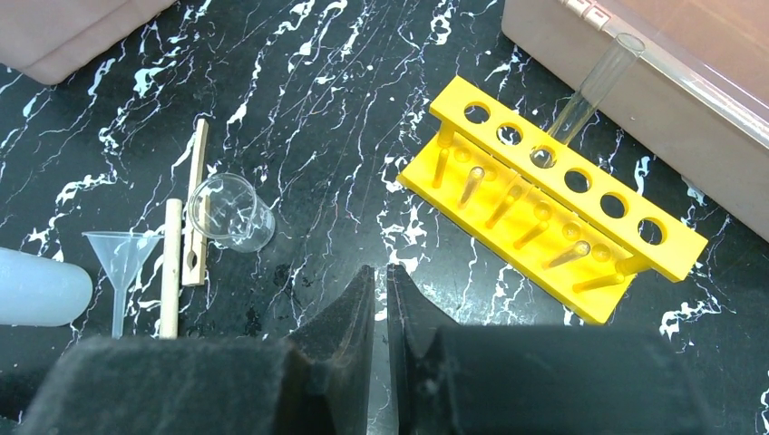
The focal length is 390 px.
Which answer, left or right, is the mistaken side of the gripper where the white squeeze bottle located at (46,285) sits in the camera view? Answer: right
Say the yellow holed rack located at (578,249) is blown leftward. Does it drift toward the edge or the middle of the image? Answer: the middle
